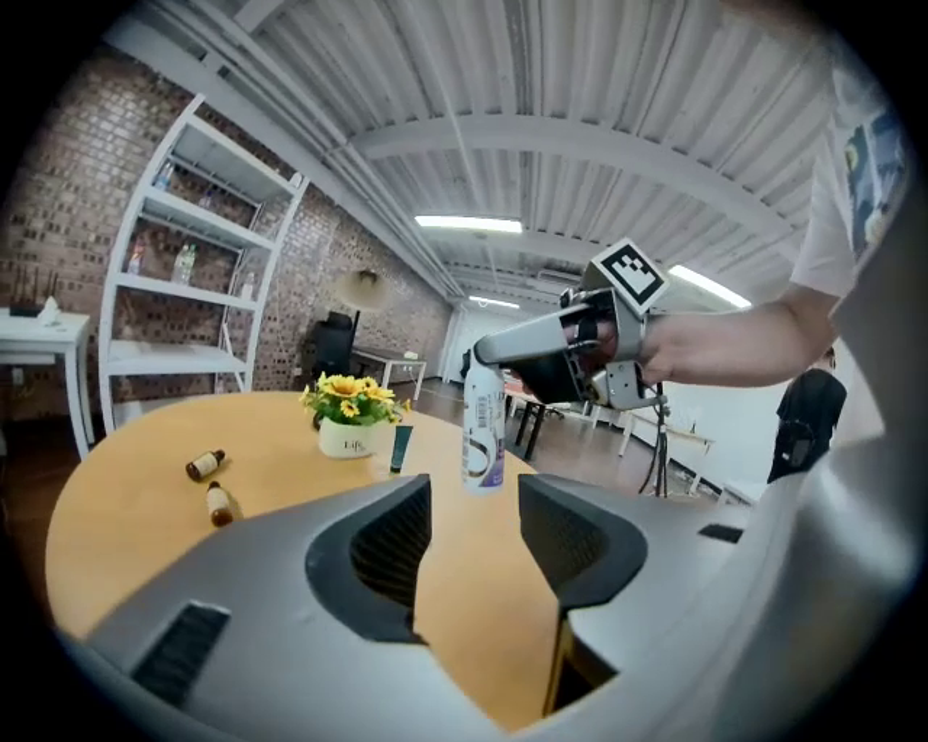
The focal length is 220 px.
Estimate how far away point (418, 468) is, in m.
0.472
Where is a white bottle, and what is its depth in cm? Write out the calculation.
Position in the image: (485, 418)
Edge pixels: (464, 421), (503, 422)
Apparent size = √((503 - 464)² + (422 - 421)²) = 39 px
Actual size ≈ 3.2 cm
Distance from the camera = focal length · actual size / apparent size = 220 · 3.2 / 39 = 18.1 cm
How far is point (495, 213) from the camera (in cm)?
265.5
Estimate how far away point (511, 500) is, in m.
0.429
